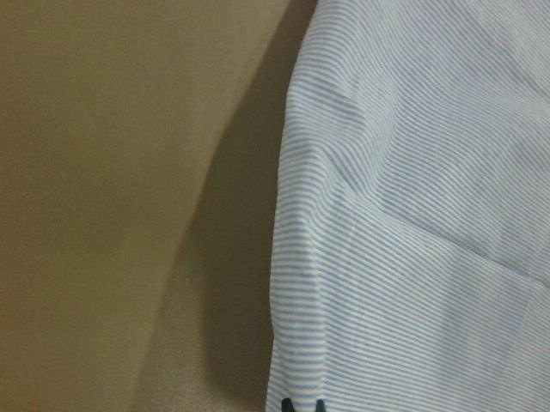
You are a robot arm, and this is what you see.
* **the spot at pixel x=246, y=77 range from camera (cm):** 18.2
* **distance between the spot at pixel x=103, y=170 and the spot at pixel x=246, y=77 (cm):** 7.4
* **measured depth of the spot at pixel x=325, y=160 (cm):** 17.4
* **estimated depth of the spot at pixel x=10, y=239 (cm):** 15.3
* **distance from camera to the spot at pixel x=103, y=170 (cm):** 16.3
